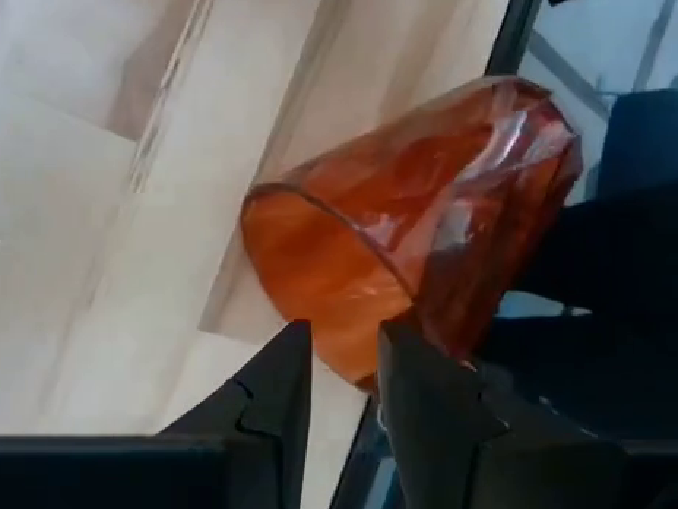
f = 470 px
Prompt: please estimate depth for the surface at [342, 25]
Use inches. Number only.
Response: 7.8

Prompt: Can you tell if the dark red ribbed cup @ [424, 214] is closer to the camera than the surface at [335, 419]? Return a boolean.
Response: true

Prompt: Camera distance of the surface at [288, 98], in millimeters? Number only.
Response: 190

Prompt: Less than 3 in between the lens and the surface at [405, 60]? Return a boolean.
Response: false

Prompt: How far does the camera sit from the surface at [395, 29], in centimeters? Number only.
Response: 21.3

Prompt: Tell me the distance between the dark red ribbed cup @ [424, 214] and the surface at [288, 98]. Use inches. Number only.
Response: 3.1

